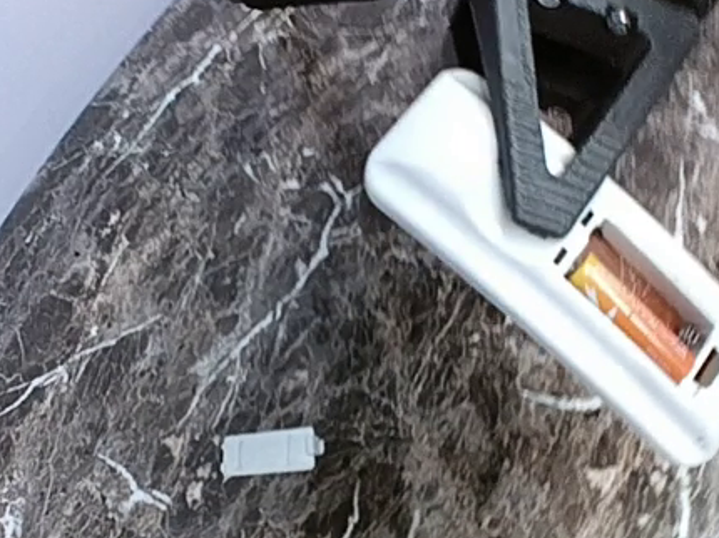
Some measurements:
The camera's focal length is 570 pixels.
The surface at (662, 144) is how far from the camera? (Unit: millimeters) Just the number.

339

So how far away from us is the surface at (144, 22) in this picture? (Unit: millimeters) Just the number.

666

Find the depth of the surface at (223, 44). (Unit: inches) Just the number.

21.7

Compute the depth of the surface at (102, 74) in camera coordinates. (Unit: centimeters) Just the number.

63.0

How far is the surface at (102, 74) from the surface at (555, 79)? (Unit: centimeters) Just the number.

62.4

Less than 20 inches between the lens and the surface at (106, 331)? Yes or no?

yes

